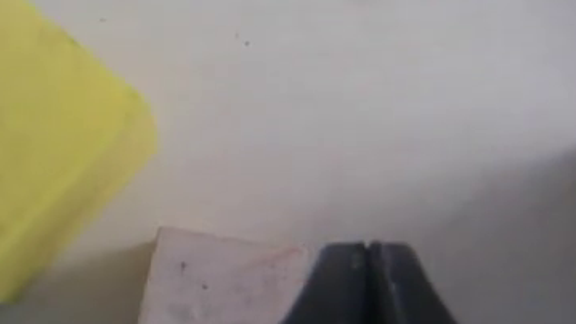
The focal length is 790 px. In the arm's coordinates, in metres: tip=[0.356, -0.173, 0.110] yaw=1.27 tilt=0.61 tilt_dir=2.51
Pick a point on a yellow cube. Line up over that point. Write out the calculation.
Yellow cube: at (0, 135)
Spot straight below the gripper: (292, 287)
Offset right in the picture ≈ -0.070 m
Offset up in the picture ≈ 0.035 m
Picture right, in the arm's axes = (cos(yaw), sin(yaw)) = (cos(1.27), sin(1.27)) = (0.296, 0.955)
Picture up, in the arm's axes = (-sin(yaw), cos(yaw)) = (-0.955, 0.296)
Move = offset right × picture right + offset up × picture up = -0.070 × (0.296, 0.955) + 0.035 × (-0.955, 0.296) = (-0.054, -0.056) m
New position = tip + move = (0.356, -0.173) + (-0.054, -0.056) = (0.302, -0.229) m
Distance to move = √((-0.054)² + (-0.056)²) = 0.078 m
Already lined up (within 0.02 m)? 0.078 ≥ 0.02, so no
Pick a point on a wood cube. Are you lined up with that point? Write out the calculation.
Wood cube: at (220, 295)
Spot straight below the gripper: (292, 287)
Offset right in the picture ≈ -0.019 m
Offset up in the picture ≈ -0.002 m
Picture right, in the arm's axes = (cos(yaw), sin(yaw)) = (cos(1.27), sin(1.27)) = (0.296, 0.955)
Picture up, in the arm's axes = (-sin(yaw), cos(yaw)) = (-0.955, 0.296)
Move = offset right × picture right + offset up × picture up = -0.019 × (0.296, 0.955) + (-0.002) × (-0.955, 0.296) = (-0.004, -0.019) m
New position = tip + move = (0.356, -0.173) + (-0.004, -0.019) = (0.352, -0.192) m
Distance to move = √((-0.004)² + (-0.019)²) = 0.019 m
Lined up (within 0.02 m)? 0.019 < 0.02, so yes
